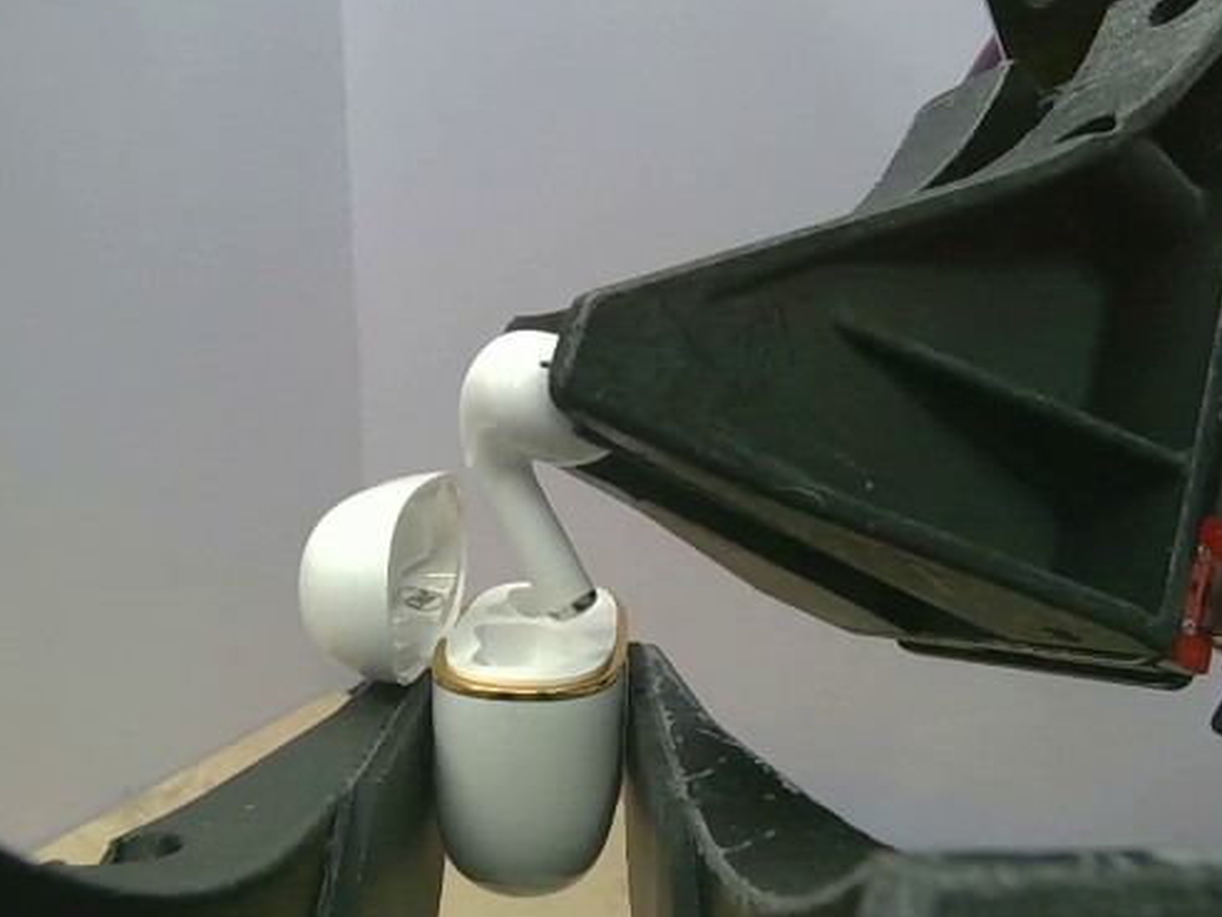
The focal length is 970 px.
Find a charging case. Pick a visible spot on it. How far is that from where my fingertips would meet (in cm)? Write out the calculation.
Where the fingertips would meet: pixel (538, 675), depth ≈ 14.8 cm
Charging case: pixel (530, 687), depth ≈ 10.8 cm
Forward = object depth - fingertip depth = 10.8 - 14.8 = -4.0 cm
Right of the fingertips ≈ 0.1 cm
Down from the fingertips ≈ -0.5 cm
Distance = sqrt(forward^2 + right^2 + down^2) = sqrt((-4.0)^2 + 0.1^2 + (-0.5)^2) = 4.0 cm
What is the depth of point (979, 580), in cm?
11.0
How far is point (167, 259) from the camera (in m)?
0.692
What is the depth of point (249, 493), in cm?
78.9
